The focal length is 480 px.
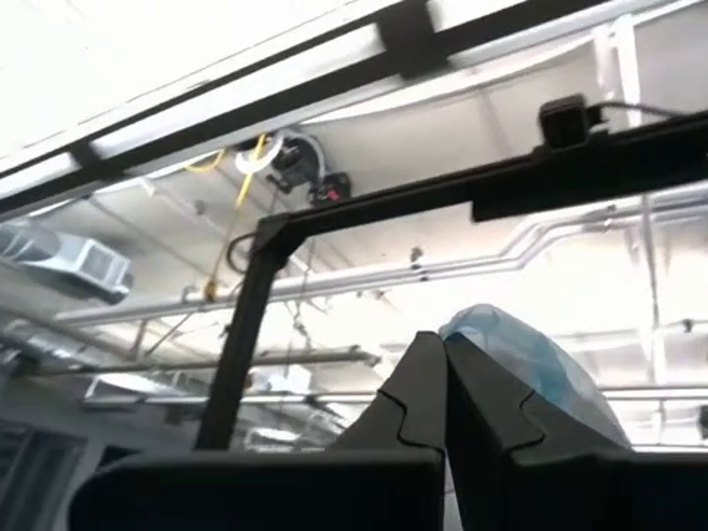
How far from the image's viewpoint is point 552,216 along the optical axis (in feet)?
8.10

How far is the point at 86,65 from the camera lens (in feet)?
7.97

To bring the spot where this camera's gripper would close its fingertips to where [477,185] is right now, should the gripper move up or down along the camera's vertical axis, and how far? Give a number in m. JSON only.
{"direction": "up", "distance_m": 0.113}

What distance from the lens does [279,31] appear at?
6.717 ft

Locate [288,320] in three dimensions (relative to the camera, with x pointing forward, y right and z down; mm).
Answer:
(4338, -575, 495)

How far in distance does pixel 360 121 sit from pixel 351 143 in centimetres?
17.0

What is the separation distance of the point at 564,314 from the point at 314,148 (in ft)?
7.79

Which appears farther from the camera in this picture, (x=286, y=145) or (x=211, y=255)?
(x=211, y=255)

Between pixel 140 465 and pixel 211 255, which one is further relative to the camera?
pixel 211 255

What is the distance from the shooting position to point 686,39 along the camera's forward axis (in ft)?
5.60

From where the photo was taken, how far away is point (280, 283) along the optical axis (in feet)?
12.39

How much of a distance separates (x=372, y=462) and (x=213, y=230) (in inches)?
144.59

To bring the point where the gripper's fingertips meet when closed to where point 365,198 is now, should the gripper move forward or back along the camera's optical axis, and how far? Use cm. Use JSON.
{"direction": "forward", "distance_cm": 52.1}

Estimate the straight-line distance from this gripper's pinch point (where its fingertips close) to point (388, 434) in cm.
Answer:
4.9

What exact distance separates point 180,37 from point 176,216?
5.111ft

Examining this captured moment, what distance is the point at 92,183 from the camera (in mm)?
1826

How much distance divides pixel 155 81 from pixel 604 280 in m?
3.00

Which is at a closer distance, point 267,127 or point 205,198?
point 267,127

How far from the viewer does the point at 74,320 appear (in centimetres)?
481.5

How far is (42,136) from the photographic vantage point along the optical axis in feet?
9.60

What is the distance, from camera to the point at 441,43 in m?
1.07

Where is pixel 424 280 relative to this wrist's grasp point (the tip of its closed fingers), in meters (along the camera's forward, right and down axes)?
(3.038, 0.449, 0.083)

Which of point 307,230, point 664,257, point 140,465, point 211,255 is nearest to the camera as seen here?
point 140,465

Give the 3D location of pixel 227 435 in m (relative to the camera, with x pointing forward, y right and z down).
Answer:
(0.588, -0.151, 0.206)

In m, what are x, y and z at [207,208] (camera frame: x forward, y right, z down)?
(3.378, -0.996, -0.389)

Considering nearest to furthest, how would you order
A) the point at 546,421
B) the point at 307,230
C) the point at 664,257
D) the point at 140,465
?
the point at 140,465 → the point at 546,421 → the point at 307,230 → the point at 664,257

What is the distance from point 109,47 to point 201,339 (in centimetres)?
314.6
